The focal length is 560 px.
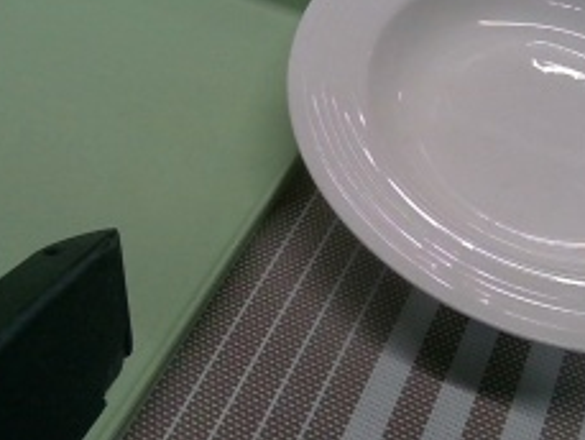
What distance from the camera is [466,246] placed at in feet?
0.58

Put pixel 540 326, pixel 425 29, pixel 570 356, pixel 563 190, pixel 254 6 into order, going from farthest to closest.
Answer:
pixel 254 6, pixel 425 29, pixel 563 190, pixel 570 356, pixel 540 326

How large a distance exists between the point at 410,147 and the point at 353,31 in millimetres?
53

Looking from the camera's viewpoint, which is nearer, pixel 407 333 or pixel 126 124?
pixel 407 333

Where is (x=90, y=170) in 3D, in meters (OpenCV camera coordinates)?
(-0.081, -0.020, 0.231)

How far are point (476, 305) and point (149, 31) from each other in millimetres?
199

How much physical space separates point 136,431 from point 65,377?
0.12 metres

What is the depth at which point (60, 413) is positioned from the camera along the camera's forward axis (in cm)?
7.4

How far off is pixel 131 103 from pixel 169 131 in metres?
0.02

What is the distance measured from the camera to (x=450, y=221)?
7.28 inches

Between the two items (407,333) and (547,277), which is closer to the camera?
(547,277)

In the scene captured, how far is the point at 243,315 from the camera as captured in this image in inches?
7.84

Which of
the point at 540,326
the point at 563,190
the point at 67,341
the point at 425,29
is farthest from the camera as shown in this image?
the point at 425,29

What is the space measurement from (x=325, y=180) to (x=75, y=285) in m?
0.12

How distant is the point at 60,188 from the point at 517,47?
20.6cm

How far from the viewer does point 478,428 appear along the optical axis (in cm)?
17.6

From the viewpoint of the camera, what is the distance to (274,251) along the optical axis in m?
0.21

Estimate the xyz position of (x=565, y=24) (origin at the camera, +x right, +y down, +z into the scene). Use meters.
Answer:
(0.126, -0.091, 0.245)

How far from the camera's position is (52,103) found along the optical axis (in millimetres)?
251

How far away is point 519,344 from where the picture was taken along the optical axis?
0.19 metres

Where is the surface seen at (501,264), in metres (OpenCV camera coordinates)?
(0.067, 0.014, 0.174)

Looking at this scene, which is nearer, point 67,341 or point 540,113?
point 67,341

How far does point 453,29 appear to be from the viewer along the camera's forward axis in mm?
245
